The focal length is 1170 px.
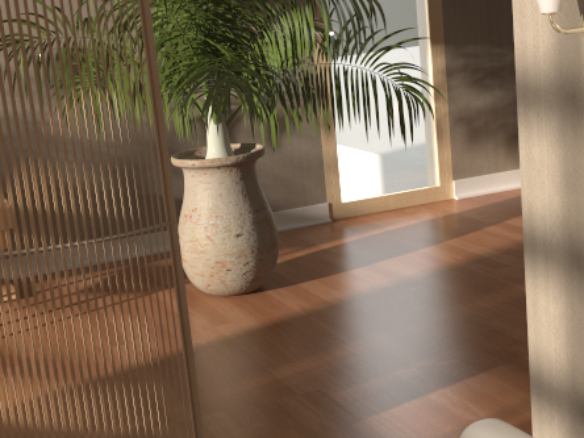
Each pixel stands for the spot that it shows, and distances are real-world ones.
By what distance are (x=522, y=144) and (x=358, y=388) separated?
6.68ft

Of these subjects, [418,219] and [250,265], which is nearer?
[250,265]

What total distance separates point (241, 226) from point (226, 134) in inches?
19.4

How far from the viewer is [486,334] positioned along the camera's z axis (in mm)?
4944

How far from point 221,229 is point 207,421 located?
163 cm

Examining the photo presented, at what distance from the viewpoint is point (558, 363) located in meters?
2.60

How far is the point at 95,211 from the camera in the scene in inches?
272

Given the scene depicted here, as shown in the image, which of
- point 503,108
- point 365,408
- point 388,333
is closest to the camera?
point 365,408

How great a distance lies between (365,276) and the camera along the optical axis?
6.05 meters

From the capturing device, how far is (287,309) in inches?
220

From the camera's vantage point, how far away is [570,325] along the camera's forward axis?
2533mm

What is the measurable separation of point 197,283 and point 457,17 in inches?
110

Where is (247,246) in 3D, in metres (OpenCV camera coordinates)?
(-0.22, 0.14, 5.76)

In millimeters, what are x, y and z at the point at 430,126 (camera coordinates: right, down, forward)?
(895, -591, 7659)

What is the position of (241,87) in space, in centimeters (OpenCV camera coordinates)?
(-21, -55, 491)

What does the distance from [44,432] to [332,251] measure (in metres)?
2.70

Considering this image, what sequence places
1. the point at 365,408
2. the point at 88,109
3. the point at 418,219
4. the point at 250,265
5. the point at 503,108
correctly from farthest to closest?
the point at 503,108 > the point at 418,219 > the point at 88,109 > the point at 250,265 > the point at 365,408

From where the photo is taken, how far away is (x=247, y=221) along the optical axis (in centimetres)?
577

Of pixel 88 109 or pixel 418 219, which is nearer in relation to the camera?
pixel 88 109

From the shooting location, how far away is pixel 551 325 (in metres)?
2.60

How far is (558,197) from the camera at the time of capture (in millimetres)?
2502

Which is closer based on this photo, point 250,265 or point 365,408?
point 365,408

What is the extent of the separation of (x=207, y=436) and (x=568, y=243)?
6.51 feet
